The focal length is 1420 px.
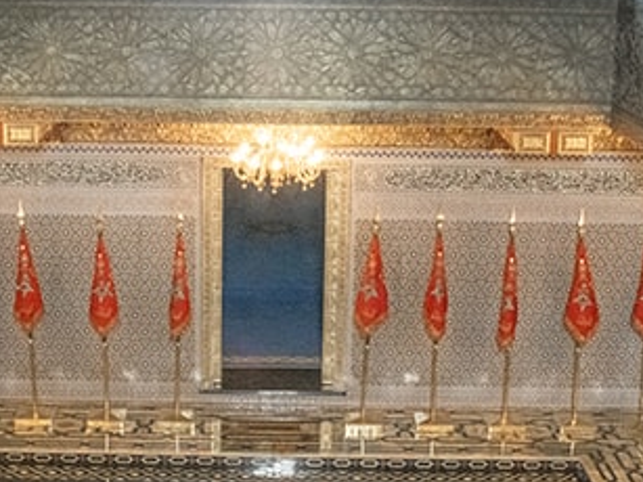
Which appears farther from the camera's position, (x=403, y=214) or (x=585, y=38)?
(x=403, y=214)

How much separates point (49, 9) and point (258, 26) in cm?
144

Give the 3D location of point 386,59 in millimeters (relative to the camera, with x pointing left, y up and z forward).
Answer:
(-435, 1224, 9642)

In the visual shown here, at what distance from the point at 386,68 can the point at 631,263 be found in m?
3.64

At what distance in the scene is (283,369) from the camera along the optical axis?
12394mm

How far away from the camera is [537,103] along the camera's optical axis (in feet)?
31.9

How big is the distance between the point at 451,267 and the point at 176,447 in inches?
112

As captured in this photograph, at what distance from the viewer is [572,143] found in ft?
37.3

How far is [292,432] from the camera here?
11.6m

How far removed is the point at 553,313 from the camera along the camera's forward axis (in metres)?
12.3

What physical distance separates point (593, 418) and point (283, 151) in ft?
11.3

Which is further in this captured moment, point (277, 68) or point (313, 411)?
point (313, 411)

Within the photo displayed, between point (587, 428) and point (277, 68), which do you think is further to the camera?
point (587, 428)

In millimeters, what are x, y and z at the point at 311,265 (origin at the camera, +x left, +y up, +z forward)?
(94, -207, 12230)

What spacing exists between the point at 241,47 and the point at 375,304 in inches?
107

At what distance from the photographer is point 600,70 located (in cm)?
972

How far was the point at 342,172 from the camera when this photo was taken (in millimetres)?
11981

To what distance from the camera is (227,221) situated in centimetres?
1208

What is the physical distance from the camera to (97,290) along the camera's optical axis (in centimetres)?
1125

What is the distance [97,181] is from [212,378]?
78.1 inches

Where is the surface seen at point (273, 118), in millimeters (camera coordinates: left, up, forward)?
(333, 841, 9749)
